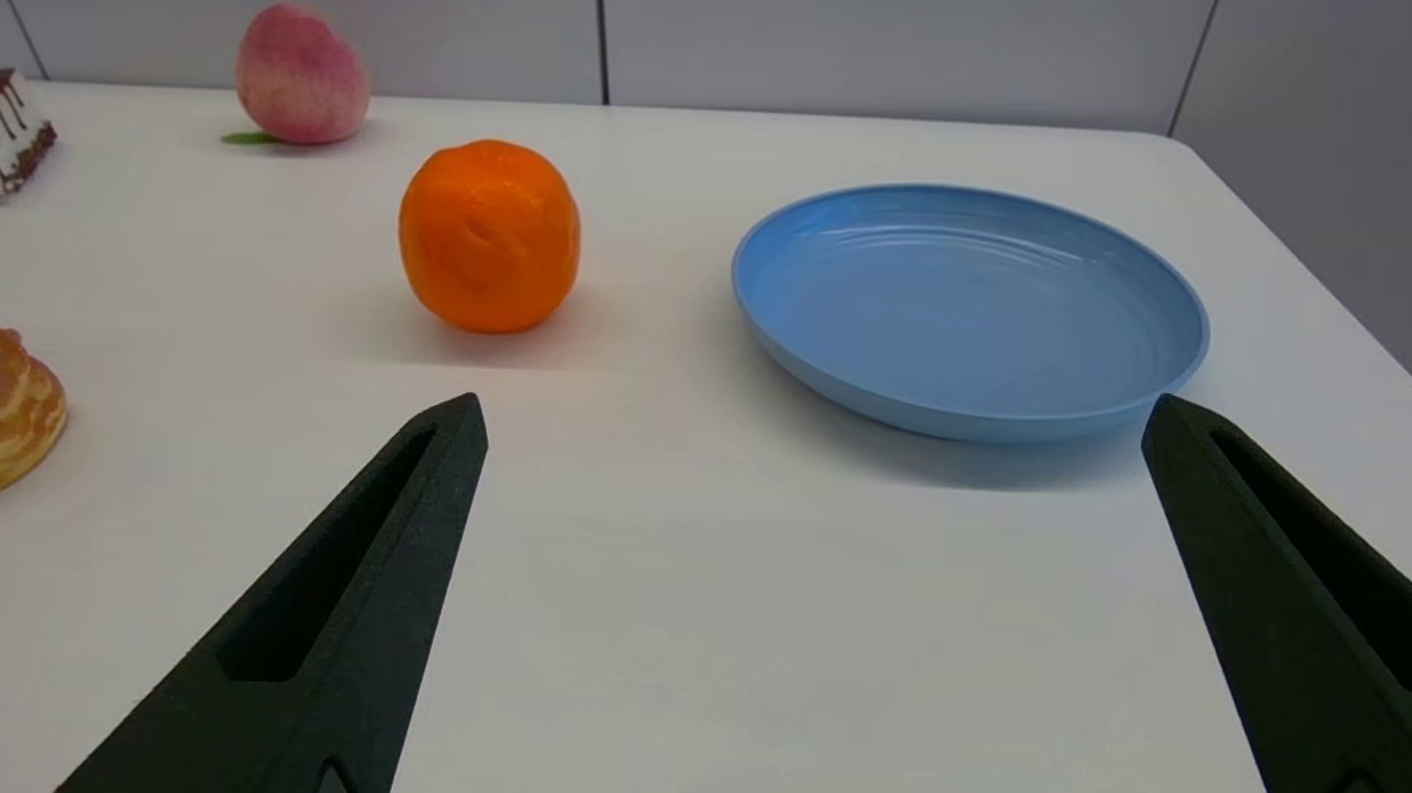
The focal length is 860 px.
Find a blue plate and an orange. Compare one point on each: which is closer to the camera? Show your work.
Blue plate: at (970, 308), depth ≈ 40.0 cm
Orange: at (490, 235), depth ≈ 33.6 cm
Comparison: 33.6 < 40.0
Closer: orange
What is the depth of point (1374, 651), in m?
0.081
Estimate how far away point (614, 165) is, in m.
0.530
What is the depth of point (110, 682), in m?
0.255
